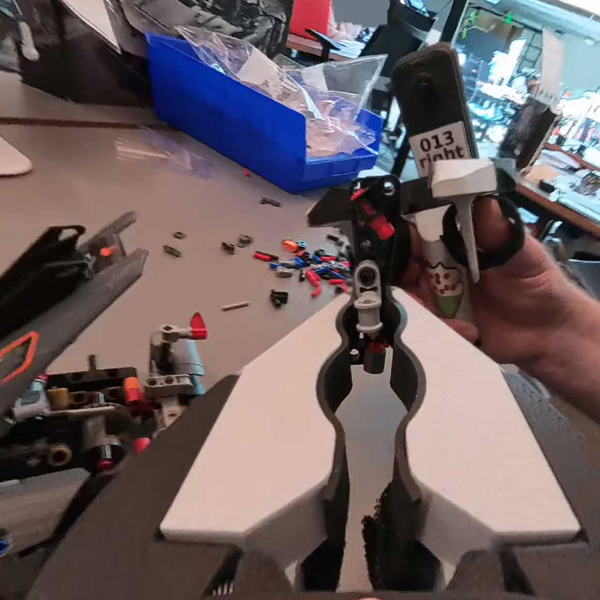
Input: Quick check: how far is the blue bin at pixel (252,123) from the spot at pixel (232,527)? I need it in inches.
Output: Estimated: 23.1 inches.
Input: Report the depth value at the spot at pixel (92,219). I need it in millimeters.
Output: The depth is 422 millimeters.
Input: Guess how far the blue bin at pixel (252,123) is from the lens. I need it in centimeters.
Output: Roughly 58.9 centimeters from the viewpoint.
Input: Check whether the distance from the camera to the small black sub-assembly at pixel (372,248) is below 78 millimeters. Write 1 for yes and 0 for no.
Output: 0
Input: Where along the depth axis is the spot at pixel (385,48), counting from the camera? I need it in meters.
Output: It's 2.347 meters away.
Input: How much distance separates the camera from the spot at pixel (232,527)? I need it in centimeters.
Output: 6.4 centimeters.
